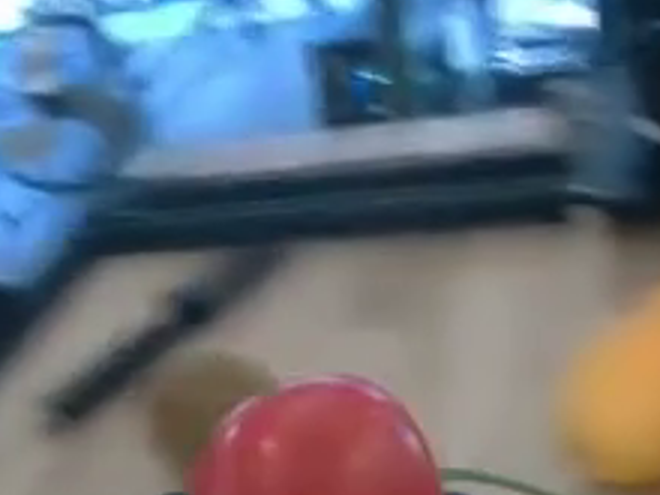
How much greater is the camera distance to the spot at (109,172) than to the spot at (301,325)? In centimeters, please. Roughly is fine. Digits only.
289
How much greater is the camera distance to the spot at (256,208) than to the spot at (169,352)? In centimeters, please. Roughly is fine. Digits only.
12
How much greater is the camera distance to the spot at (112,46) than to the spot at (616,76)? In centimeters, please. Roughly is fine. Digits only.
300
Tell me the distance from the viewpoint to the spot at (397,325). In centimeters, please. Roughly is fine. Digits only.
50
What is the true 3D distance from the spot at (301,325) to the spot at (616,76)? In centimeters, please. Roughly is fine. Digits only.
22
